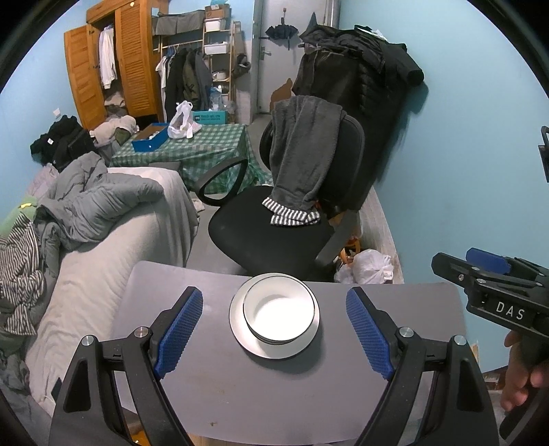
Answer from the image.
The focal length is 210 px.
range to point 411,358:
57 millimetres
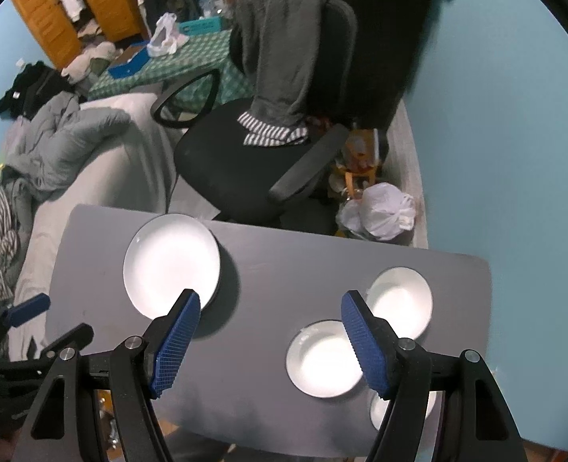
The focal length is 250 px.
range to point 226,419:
300 millimetres
